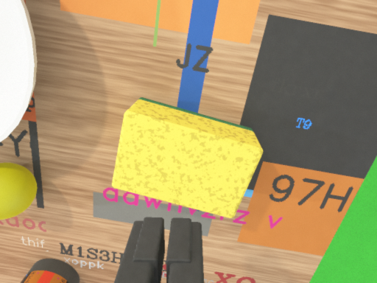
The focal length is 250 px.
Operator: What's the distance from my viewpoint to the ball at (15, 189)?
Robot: Approximately 7.5in
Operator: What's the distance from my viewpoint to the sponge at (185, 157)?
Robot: Approximately 6.4in
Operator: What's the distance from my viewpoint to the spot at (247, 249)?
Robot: Approximately 9.6in
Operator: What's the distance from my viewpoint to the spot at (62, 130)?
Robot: Approximately 8.0in
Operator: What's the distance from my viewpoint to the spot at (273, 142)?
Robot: Approximately 7.8in
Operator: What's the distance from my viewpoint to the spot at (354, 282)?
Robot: Approximately 53.2in
